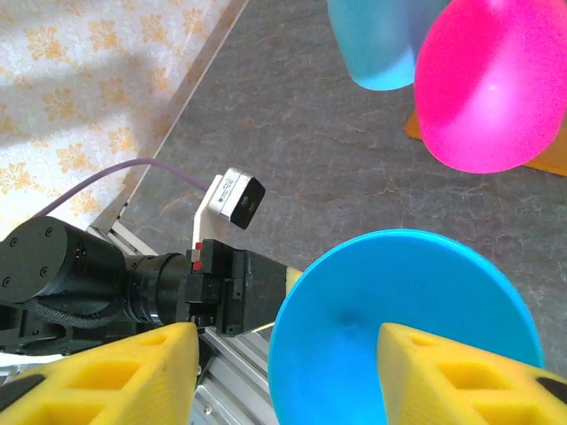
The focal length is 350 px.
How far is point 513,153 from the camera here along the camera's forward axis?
0.193 m

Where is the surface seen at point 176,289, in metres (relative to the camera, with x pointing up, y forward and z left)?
(-0.061, 0.261, 0.083)

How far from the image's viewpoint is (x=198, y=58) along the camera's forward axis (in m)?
0.746

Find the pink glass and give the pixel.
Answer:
[487, 88]

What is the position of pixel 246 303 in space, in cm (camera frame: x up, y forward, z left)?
(-6.7, 24.9, 2.9)

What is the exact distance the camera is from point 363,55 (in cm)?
24.4

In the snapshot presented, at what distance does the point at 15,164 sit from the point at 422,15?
634 mm

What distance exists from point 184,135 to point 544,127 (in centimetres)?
58.4

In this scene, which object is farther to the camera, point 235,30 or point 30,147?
point 235,30

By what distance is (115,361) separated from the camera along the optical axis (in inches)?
2.81

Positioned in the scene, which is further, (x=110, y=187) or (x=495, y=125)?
(x=110, y=187)

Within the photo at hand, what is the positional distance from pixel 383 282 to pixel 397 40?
16.5cm

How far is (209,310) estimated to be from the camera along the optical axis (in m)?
0.253

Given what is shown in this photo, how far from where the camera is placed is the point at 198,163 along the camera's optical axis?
23.88 inches

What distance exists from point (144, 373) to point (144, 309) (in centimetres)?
22.5

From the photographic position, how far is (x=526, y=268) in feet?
1.114

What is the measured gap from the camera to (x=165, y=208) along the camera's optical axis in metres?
0.610
